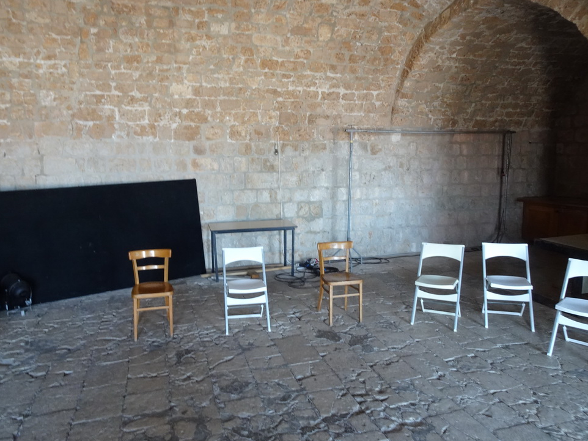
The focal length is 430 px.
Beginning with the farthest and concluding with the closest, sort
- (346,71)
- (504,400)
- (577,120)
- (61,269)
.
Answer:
1. (577,120)
2. (346,71)
3. (61,269)
4. (504,400)

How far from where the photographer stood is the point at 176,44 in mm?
5174

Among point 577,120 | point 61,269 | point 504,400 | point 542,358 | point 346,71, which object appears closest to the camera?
point 504,400

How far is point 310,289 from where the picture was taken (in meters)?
5.43

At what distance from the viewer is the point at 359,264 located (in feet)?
21.7

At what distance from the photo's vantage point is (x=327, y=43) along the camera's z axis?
5726 millimetres

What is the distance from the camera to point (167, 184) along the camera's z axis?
223 inches

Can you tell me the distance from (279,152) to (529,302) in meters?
3.69

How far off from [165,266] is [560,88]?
275 inches

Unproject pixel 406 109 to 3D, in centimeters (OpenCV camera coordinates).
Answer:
(175, -173, 677)

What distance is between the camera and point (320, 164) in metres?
6.53

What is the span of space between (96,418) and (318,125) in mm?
4793

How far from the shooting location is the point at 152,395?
3.01 meters

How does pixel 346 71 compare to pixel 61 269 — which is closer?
pixel 61 269

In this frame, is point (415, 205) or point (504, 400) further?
point (415, 205)

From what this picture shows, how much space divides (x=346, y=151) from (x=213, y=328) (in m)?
3.62

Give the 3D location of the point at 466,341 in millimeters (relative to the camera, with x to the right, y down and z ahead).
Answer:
(1549, 1085, 3916)

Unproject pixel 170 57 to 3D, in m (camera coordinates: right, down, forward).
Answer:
(-1.51, -1.99, 5.24)

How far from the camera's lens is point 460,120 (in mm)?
7225

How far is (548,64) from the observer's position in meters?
6.71

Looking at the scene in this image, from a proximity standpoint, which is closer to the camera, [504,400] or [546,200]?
[504,400]

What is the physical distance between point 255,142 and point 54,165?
8.40 feet

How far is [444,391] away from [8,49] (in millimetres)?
5340
